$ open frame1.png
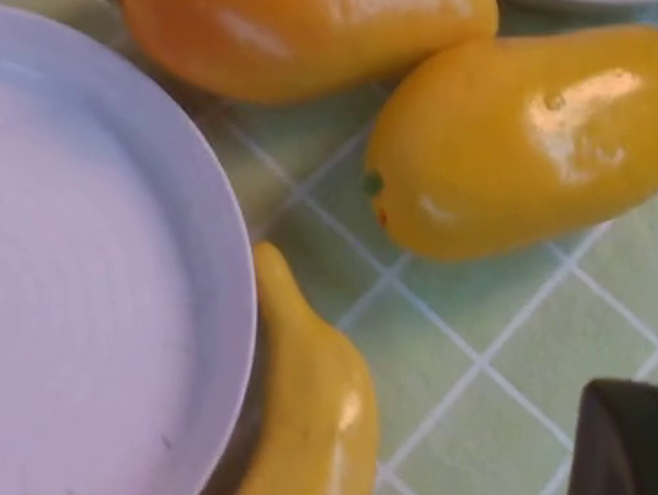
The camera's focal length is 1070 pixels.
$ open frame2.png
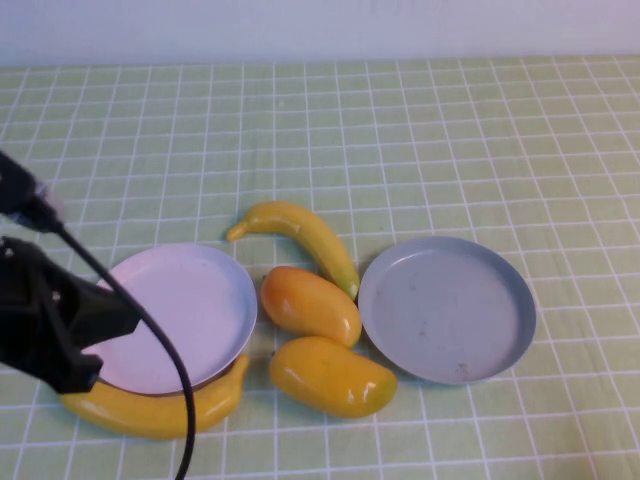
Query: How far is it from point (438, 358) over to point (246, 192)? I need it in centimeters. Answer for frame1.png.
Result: 8.0 cm.
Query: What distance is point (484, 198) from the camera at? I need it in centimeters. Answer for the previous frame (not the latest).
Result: 30.6 cm.
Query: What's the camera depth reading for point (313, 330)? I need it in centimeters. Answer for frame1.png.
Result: 30.9 cm.
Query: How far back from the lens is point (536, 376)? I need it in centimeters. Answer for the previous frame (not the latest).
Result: 34.4 cm.
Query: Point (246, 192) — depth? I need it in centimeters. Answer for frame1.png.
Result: 34.6 cm.
